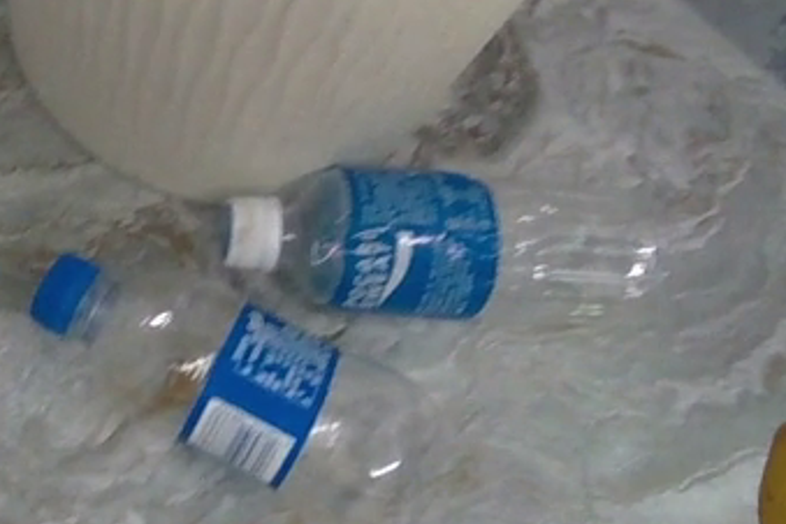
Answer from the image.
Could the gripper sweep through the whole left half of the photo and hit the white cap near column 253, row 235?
Yes.

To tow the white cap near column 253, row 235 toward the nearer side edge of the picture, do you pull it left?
Yes.

